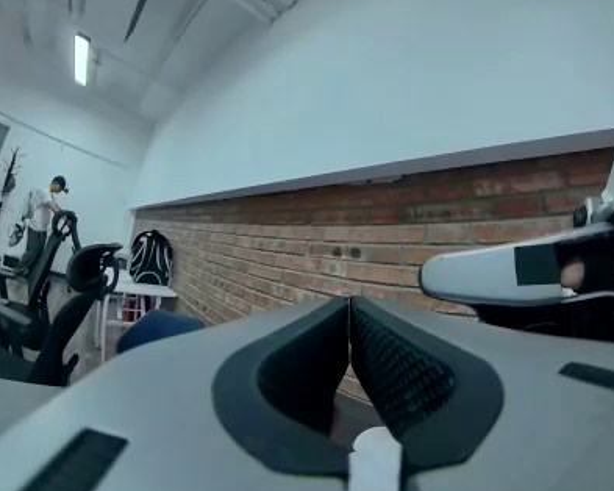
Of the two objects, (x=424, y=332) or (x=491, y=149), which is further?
(x=491, y=149)

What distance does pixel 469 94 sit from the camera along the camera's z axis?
40.6cm

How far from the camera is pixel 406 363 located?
79 millimetres

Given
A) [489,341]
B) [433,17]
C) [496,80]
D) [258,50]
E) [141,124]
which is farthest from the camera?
[141,124]

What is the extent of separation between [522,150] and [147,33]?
350.8 cm

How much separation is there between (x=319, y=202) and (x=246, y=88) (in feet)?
3.203

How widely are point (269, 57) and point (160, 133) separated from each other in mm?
2841

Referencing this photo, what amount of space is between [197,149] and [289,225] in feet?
3.731

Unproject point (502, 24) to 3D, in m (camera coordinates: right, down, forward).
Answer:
(0.520, -0.571, 0.317)

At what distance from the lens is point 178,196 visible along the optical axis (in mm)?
1683

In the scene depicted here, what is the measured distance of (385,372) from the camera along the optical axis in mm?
92

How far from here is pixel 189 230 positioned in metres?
1.777

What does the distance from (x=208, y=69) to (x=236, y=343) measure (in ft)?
9.990

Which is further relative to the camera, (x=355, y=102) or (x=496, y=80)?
(x=355, y=102)

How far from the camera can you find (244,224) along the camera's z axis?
48.55 inches

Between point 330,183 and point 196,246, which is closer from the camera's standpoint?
point 330,183

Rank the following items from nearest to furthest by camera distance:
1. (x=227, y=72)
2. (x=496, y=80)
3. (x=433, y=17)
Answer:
(x=496, y=80)
(x=433, y=17)
(x=227, y=72)

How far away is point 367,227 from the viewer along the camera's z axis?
73.3cm

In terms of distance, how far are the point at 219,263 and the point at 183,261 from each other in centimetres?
60.5

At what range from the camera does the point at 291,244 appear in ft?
3.169

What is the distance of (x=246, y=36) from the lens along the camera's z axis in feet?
5.200

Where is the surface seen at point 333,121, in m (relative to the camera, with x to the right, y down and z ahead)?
(0.080, -0.409, 0.705)

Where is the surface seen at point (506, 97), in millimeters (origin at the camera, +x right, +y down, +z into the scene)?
(449, -311, 343)
